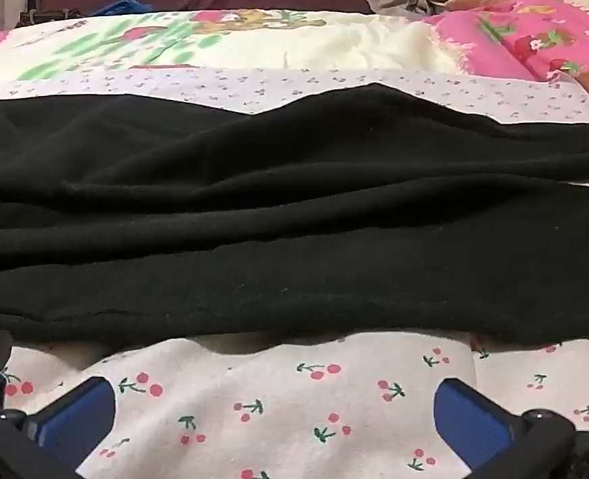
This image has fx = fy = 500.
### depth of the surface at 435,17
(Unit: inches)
39.6

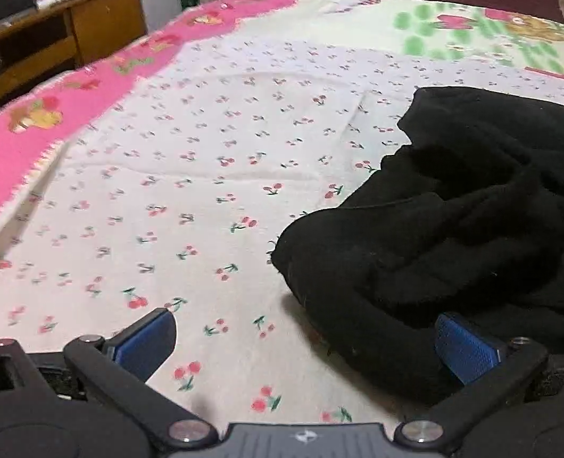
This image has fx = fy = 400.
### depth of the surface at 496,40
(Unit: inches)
24.5

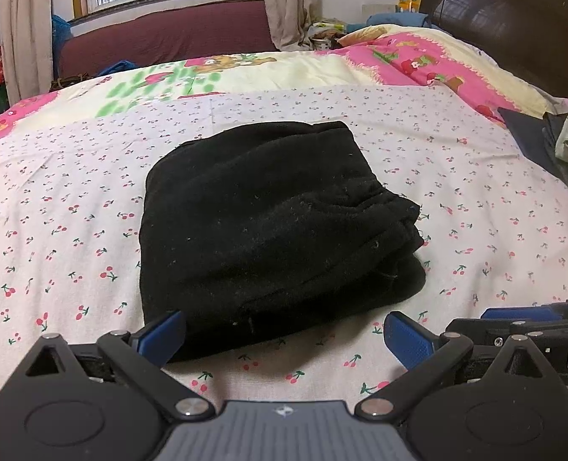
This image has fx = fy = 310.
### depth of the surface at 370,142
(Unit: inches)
17.8

